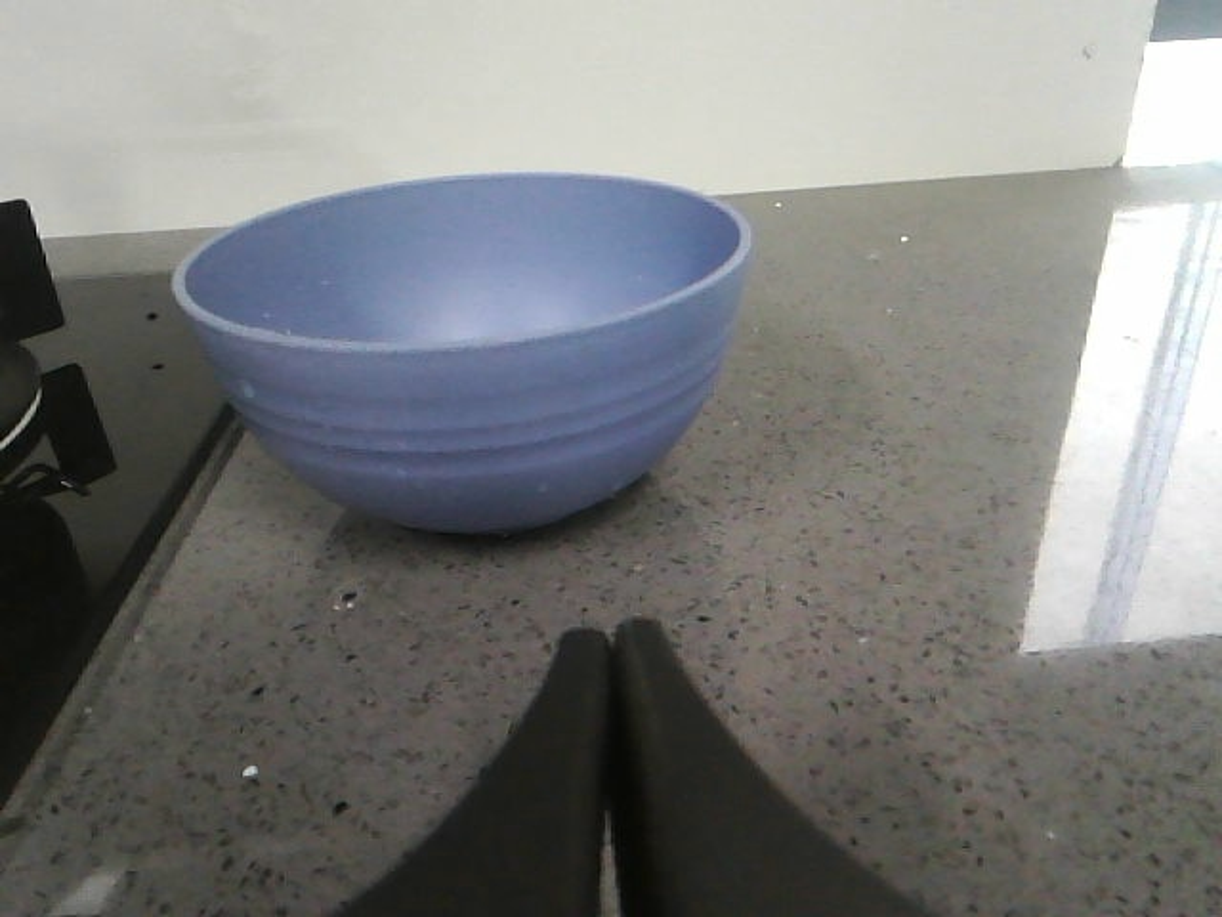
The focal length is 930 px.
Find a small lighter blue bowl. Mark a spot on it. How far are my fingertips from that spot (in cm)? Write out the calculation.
Where the fingertips would meet: pixel (623, 692), depth ≈ 11.7 cm
Small lighter blue bowl: pixel (463, 342), depth ≈ 19.1 cm
Ahead = object depth - fingertip depth = 19.1 - 11.7 = 7.4 cm
Right of the fingertips ≈ -3.2 cm
Down from the fingertips ≈ -5.1 cm
Total distance = √(ahead² + right² + down²) = √(7.4² + (-3.2)² + (-5.1)²) = 9.5 cm
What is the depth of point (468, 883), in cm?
6.4
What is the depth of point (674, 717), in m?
0.089
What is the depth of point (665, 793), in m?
0.077
